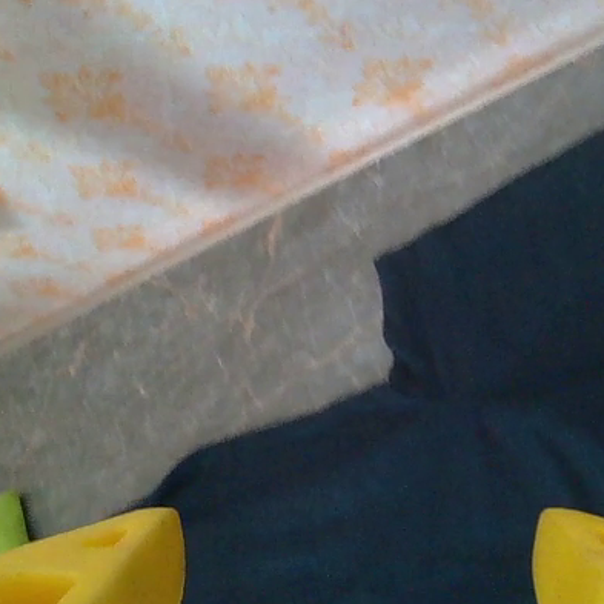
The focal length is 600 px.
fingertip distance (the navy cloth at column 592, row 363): 0.257 m
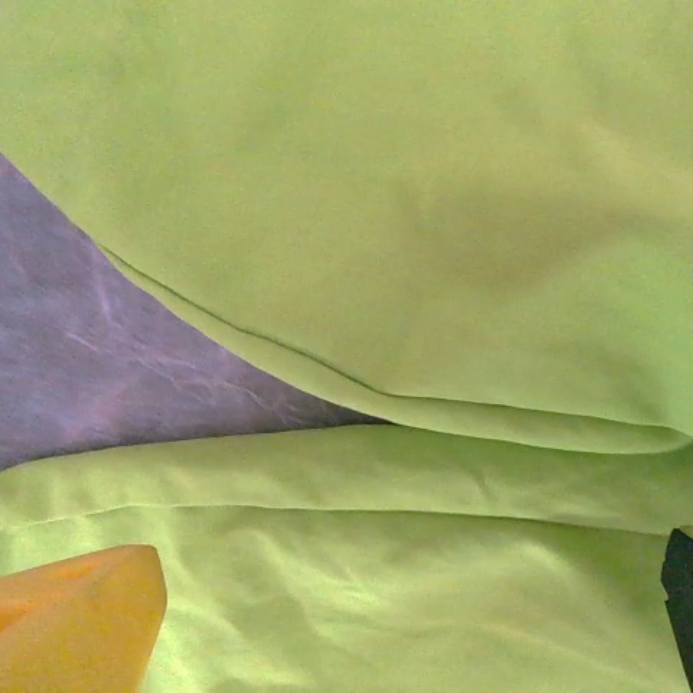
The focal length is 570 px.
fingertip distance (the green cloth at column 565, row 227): 0.069 m
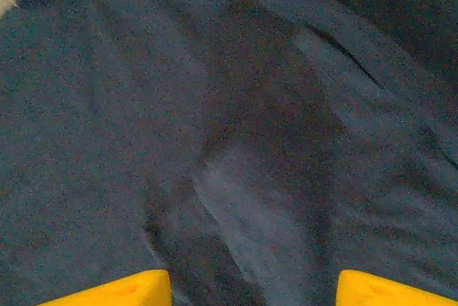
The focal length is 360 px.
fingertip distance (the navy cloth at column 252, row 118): 0.119 m
